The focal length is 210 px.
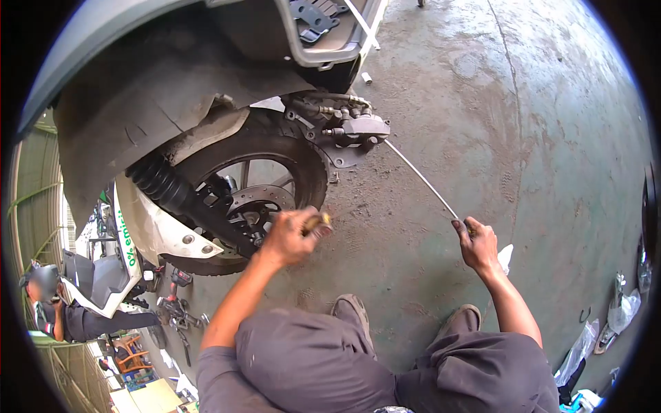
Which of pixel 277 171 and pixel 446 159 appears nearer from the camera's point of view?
pixel 446 159

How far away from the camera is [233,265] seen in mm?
490

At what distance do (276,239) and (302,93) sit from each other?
9.53 inches

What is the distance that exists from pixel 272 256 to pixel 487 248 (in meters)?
0.409

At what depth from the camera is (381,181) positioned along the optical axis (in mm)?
554

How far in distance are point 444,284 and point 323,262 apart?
1.145 ft

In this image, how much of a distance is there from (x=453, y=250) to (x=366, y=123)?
37.5 cm

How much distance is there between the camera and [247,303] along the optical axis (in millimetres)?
313

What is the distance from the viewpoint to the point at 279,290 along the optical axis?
0.675 metres

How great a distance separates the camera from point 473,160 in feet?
1.469

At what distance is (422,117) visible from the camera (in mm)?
505

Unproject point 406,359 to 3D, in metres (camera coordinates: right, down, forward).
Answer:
(0.219, 0.440, 0.500)

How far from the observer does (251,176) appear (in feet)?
2.472

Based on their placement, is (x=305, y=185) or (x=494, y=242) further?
(x=305, y=185)

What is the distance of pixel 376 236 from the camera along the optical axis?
0.558m

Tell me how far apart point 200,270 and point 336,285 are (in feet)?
1.241

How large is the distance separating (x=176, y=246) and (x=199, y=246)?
0.137 ft

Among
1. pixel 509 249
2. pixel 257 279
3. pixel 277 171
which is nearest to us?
pixel 257 279

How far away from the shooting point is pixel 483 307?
1.393 feet

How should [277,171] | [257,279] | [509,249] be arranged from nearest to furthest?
[257,279]
[509,249]
[277,171]

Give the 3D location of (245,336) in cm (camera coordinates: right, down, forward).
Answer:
(-11.2, 15.5, 22.0)

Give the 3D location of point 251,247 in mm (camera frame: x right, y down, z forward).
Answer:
(-164, 70, 402)
